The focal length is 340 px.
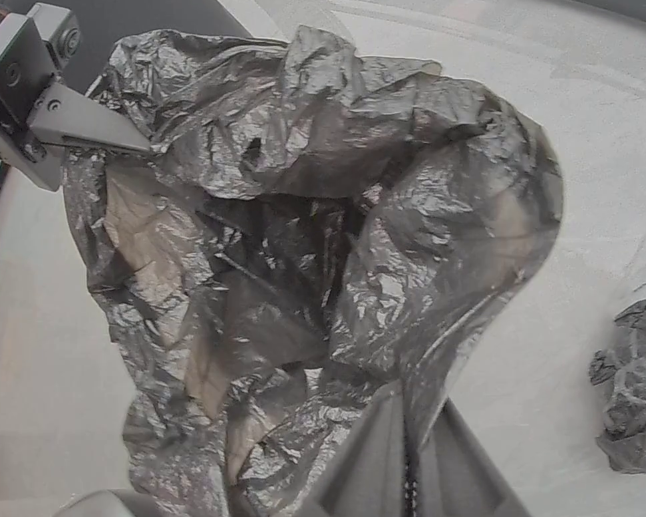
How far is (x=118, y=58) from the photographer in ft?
0.523

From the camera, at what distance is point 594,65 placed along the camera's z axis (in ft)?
1.018

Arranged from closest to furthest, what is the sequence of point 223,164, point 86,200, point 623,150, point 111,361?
point 223,164, point 86,200, point 623,150, point 111,361

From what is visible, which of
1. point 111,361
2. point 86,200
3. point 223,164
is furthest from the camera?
point 111,361

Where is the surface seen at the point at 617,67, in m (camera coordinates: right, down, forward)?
(0.366, -0.236, 0.292)

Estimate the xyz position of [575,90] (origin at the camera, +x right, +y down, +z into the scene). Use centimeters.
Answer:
(31.0, -20.6, 32.2)

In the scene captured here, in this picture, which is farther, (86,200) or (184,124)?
(86,200)

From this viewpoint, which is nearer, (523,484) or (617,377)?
(617,377)

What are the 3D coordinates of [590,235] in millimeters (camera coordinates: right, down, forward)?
(280, -16, 297)

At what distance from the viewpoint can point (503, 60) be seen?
1.261 ft

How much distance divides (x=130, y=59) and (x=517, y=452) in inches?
17.77

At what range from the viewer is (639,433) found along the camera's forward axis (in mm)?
190

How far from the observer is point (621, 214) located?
0.279 meters

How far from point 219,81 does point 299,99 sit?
4.4 cm

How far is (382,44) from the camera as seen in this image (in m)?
0.511

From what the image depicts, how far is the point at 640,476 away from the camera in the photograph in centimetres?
22.6

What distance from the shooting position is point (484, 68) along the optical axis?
1.309 feet

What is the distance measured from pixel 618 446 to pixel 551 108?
38.0 centimetres

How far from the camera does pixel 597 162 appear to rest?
0.300m

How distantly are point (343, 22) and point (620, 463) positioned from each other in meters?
0.774

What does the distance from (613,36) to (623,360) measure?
1.375 feet

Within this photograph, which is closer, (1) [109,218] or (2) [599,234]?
(1) [109,218]

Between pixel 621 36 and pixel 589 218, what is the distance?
0.278 metres
